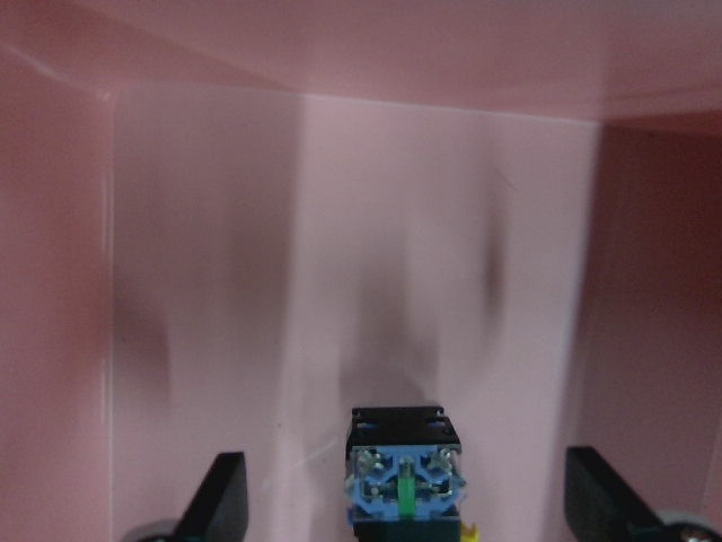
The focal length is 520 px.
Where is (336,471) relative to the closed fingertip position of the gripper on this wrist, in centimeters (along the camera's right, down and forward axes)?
(-2.1, 1.2, 2.4)

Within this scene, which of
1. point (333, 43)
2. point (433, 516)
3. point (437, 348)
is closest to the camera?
point (333, 43)

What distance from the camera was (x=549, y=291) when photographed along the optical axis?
177 mm

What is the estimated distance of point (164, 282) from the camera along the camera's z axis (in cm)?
17.1

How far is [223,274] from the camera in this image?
172 mm

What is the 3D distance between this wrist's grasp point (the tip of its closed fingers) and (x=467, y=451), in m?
0.036

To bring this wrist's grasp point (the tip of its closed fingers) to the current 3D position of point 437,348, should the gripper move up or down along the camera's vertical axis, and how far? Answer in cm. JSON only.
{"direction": "up", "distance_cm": 3.2}

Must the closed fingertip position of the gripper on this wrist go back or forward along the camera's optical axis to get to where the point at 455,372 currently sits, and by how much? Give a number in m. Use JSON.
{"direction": "forward", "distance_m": 0.020}

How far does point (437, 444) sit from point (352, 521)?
0.036 metres

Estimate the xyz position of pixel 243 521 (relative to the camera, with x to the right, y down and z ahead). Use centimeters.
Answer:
(-3.3, 6.8, 14.3)

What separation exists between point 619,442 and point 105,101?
20.8cm

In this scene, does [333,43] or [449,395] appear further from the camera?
[449,395]

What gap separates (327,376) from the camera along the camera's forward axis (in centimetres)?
17.9

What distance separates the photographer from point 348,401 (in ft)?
0.592

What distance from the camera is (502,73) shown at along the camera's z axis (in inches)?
5.66

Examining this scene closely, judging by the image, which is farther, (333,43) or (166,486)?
(166,486)

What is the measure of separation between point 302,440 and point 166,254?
3.08 inches

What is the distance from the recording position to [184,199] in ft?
0.548

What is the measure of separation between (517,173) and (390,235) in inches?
1.80

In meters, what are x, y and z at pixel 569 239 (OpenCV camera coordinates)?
(0.069, -0.011, 0.175)

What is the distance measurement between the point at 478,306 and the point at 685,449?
94 mm

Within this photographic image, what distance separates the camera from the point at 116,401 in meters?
0.176

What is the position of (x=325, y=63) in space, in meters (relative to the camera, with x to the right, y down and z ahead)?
(-0.010, -0.058, 0.145)

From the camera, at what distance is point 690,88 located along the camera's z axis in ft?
0.469

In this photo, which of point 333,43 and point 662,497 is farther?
point 662,497

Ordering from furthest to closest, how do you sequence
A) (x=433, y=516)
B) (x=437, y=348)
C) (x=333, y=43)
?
1. (x=437, y=348)
2. (x=433, y=516)
3. (x=333, y=43)

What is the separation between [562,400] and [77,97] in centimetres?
18.7
